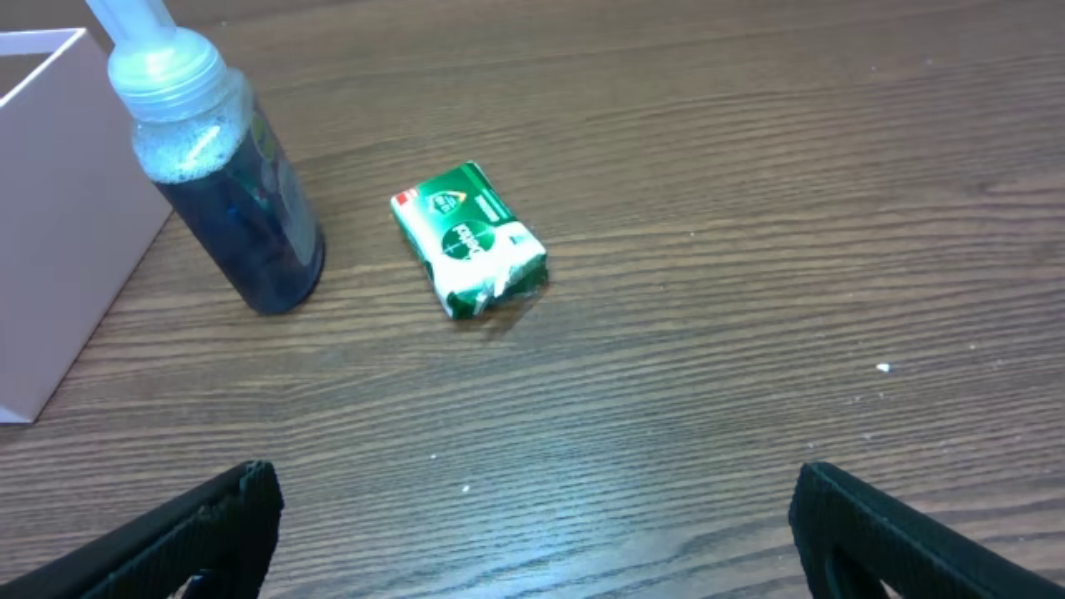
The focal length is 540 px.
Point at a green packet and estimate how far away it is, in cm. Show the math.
Position in the image: (483, 255)
Endpoints: (425, 265), (515, 216)
Size in the image = √((515 - 425)² + (265 - 216)²) = 102 px
True size ≈ 5.3 cm
Depth = focal length × true size / size in the image = 540 × 5.3 / 102 = 28.1 cm
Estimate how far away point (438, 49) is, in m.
0.463
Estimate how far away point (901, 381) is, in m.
0.236
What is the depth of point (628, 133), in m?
0.365
